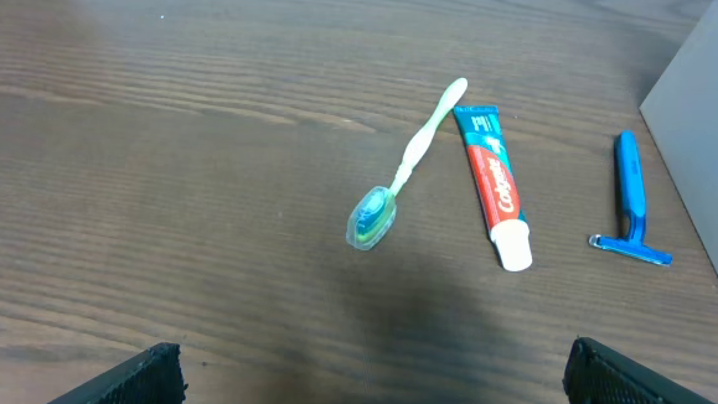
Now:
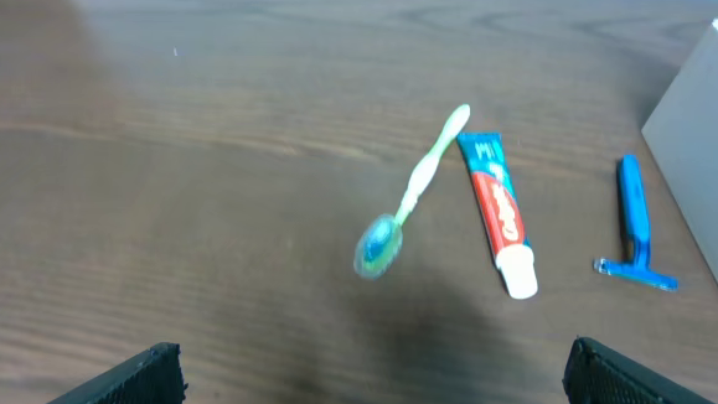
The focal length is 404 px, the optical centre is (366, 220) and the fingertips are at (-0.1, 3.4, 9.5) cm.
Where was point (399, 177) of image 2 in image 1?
[393, 149]
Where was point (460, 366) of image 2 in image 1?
[452, 338]
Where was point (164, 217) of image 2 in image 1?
[150, 185]
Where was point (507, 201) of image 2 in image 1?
[504, 175]
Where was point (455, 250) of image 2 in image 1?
[449, 223]
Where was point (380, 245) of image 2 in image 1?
[373, 217]
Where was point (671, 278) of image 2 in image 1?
[665, 253]
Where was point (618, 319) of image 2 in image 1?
[611, 293]
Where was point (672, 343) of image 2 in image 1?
[664, 317]
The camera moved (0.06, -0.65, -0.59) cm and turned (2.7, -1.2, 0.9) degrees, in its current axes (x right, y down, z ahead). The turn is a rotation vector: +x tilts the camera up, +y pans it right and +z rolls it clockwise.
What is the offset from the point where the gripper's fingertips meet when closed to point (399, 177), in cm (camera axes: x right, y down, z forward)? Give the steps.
Same point in image 1: (393, 149)
Lens distortion: small
Corrected for the turn = (393, 149) rotated by (-2.7, 1.2, -0.9) degrees = (400, 168)
Disparity in y = 168 - 177 = -9 px, too small to triangulate
Depth by eye ~ 30.0 cm
Right of the camera = (x - centre x) * depth / focal length = (399 - 366) * 30.0 / 404 = 2.5 cm
Down from the camera = (y - centre y) * depth / focal length = (177 - 220) * 30.0 / 404 = -3.2 cm
Offset = (right, down, depth) - fingertips = (2.5, -3.2, 30.0) - (-0.1, 3.4, 9.5) = (2.6, -6.6, 20.5) cm
Would closing now pinch that exact spot? no
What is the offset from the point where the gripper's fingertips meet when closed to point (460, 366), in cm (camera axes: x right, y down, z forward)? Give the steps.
Same point in image 1: (452, 338)
Lens distortion: small
Corrected for the turn = (452, 338) rotated by (-2.7, 1.2, -0.9) degrees = (464, 358)
Disparity in y = 358 - 366 = -8 px, too small to triangulate
Depth by eye ~ 21.2 cm
Right of the camera = (x - centre x) * depth / focal length = (460 - 366) * 21.2 / 404 = 4.9 cm
Down from the camera = (y - centre y) * depth / focal length = (366 - 220) * 21.2 / 404 = 7.7 cm
Offset = (right, down, depth) - fingertips = (4.9, 7.7, 21.2) - (-0.1, 3.4, 9.5) = (5.0, 4.3, 11.7) cm
Would closing now pinch that exact spot? no
